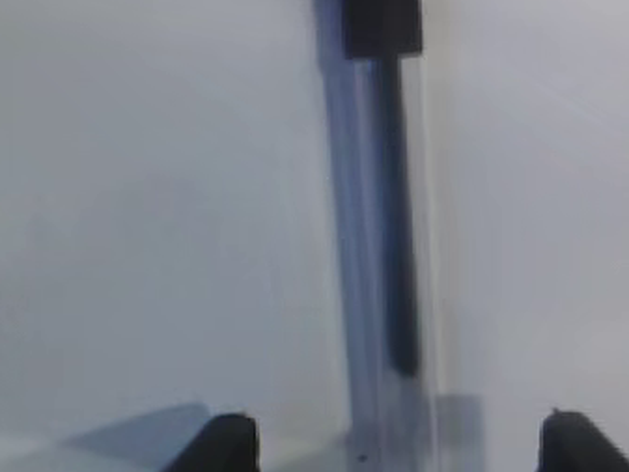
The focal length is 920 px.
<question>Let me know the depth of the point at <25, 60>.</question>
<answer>Approximately 4.6 in.</answer>
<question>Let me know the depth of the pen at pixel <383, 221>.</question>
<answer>Approximately 4.9 in.</answer>
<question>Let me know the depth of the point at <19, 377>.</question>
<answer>Approximately 4.9 in.</answer>
